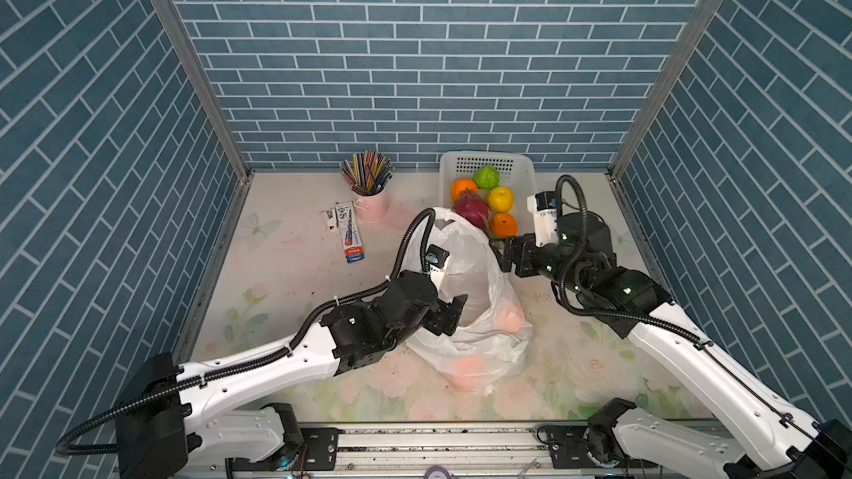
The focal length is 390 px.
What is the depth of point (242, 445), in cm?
55.6
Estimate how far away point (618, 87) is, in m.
1.051
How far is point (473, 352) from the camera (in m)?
0.752
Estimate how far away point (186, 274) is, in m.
0.974
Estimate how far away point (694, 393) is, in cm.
47.2
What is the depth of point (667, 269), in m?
1.040
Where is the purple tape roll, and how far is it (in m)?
(432, 469), 0.739 m
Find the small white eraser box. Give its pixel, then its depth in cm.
(330, 221), 108.0 cm
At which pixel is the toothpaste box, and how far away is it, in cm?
(349, 227), 107.9 cm
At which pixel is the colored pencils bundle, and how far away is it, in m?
(366, 173), 1.055 m
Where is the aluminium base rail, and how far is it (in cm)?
(484, 473), 72.9 cm
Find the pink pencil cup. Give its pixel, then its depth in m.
(372, 208), 1.050 m
